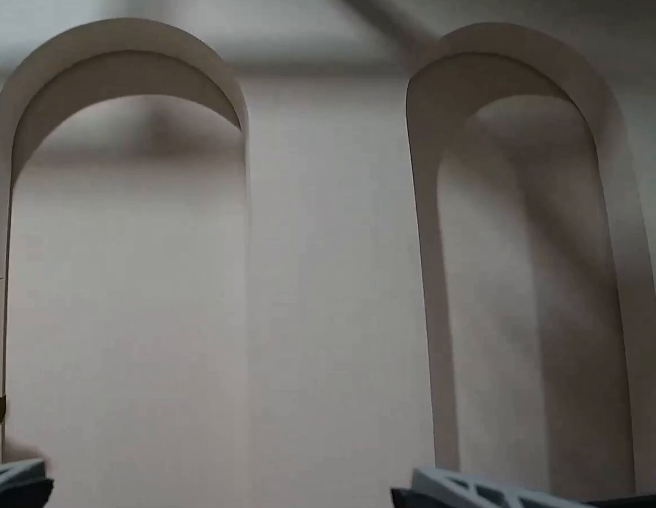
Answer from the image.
What's the camera's distance to the surface at (578,448)?
1.84 m.

how far apart the surface at (419,77) and the surface at (437,217)
0.52 m.

Estimate the camera's range to the surface at (233,352).
1.70 m.

Estimate the depth separation of the surface at (419,77) relative to the surface at (273,104).
0.34 m.

At what distance from the camera does the surface at (177,92) appear?
1.89 m.

What depth does the camera see the surface at (418,25) at?
1.90 m.

Depth of the surface at (437,217) from the viewer?
1.95 m.

